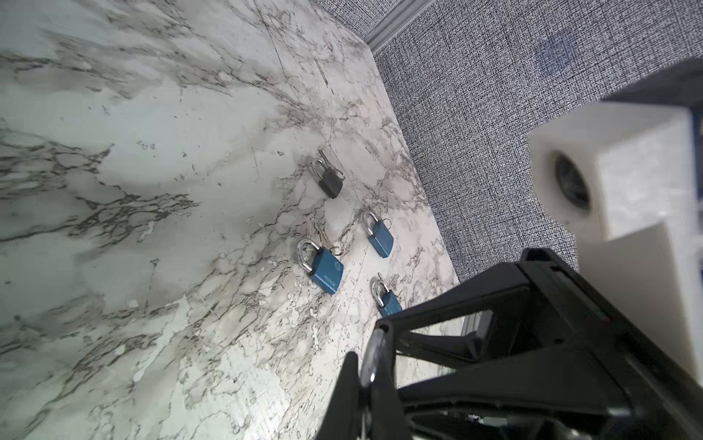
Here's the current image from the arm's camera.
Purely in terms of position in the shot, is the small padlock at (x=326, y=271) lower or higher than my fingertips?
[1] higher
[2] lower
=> 1
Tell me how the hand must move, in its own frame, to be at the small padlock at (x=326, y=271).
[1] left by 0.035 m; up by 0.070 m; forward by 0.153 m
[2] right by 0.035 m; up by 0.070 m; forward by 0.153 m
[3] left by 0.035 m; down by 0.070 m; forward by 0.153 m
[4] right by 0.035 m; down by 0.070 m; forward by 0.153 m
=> 3
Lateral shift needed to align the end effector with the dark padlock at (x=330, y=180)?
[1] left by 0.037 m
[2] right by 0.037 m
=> 1
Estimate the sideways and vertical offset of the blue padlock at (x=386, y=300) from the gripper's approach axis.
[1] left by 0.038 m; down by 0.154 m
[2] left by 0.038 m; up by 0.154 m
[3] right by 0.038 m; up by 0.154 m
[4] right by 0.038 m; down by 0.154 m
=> 4
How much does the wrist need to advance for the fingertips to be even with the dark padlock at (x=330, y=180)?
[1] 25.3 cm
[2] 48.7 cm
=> 1
